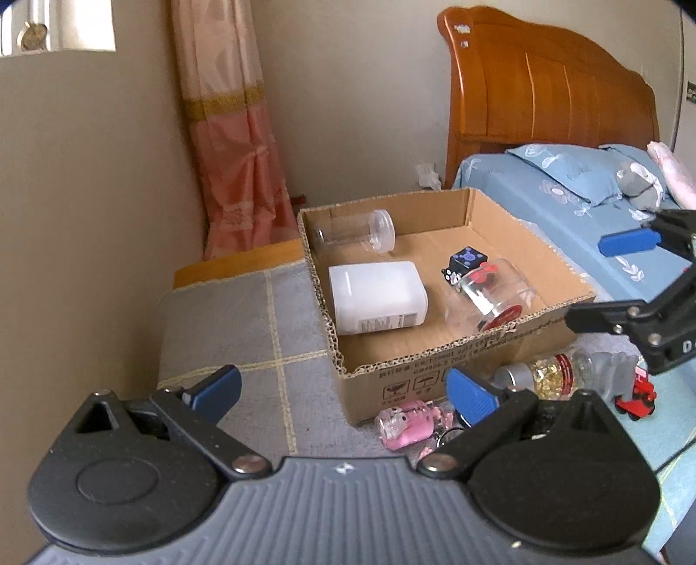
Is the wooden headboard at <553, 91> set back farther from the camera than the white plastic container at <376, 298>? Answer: yes
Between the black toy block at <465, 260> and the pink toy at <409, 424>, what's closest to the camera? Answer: the pink toy
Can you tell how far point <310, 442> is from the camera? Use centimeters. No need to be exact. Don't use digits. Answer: twenty-four centimetres
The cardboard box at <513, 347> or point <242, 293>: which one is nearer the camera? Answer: the cardboard box at <513, 347>
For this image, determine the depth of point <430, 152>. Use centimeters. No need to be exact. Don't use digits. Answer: one hundred twenty-seven centimetres
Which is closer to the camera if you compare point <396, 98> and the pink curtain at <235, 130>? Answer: the pink curtain at <235, 130>
